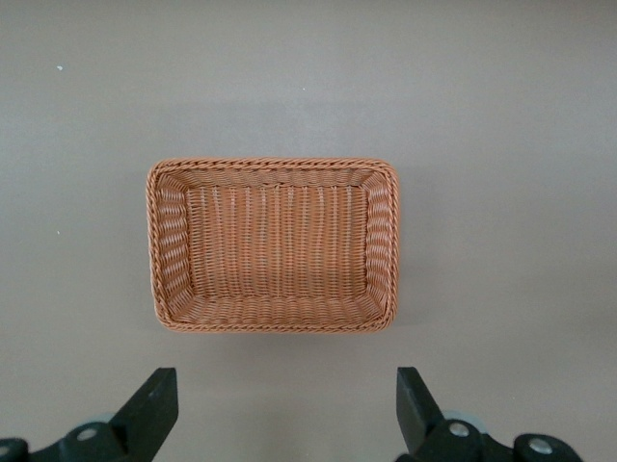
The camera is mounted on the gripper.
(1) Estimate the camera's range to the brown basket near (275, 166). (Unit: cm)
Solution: 50.4
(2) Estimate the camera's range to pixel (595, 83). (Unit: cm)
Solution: 54.9
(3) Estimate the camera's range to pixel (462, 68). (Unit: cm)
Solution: 54.7
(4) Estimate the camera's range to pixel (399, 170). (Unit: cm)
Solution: 56.6
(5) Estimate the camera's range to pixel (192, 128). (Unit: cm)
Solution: 55.7
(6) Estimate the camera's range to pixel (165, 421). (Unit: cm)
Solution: 13.9
